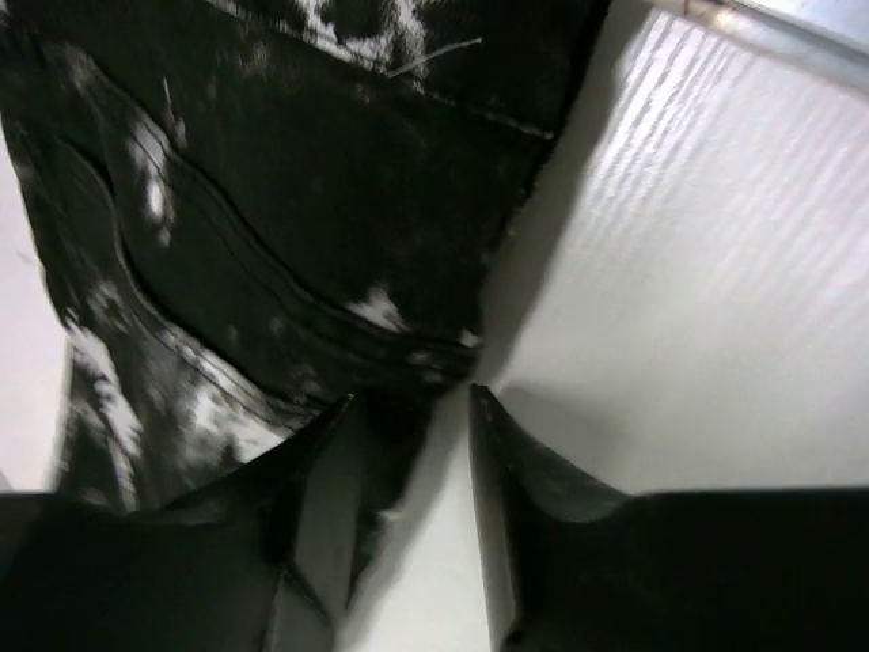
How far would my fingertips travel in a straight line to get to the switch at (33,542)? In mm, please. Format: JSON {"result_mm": null}
